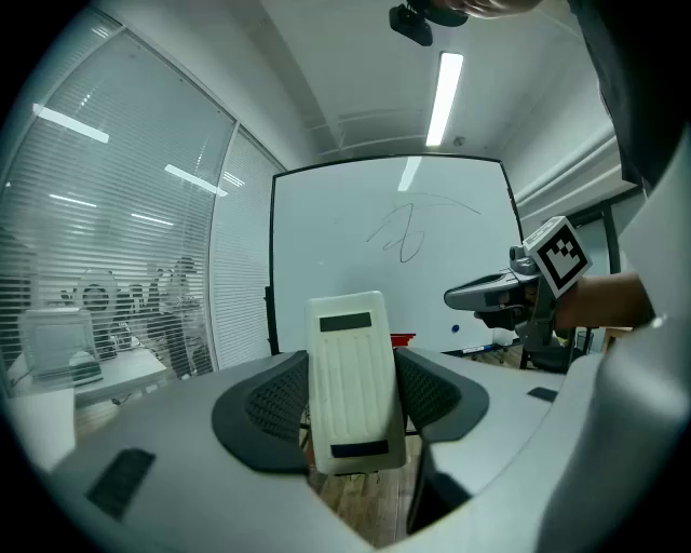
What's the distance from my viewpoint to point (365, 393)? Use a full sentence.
In camera coordinates, point (365, 393) has a depth of 81 mm.

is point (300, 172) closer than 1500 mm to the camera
Yep

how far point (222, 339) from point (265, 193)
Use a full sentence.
Point (222, 339) and point (265, 193) sit about 1196 mm from each other.

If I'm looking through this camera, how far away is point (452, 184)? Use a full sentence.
Measured from the camera, point (452, 184) is 603 mm away.

